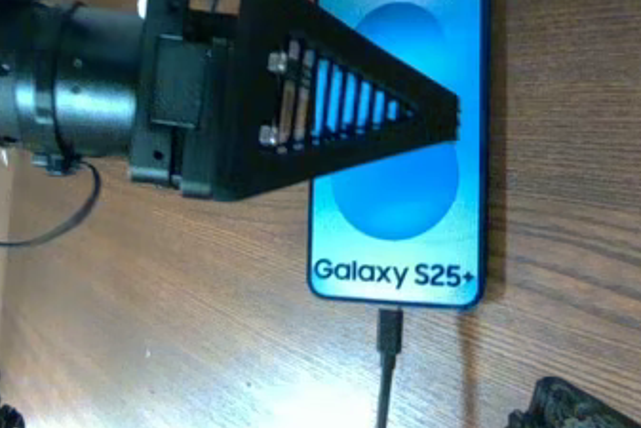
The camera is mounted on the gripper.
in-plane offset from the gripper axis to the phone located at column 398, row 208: 56 millimeters right / 53 millimeters down
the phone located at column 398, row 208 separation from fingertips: 185 millimeters
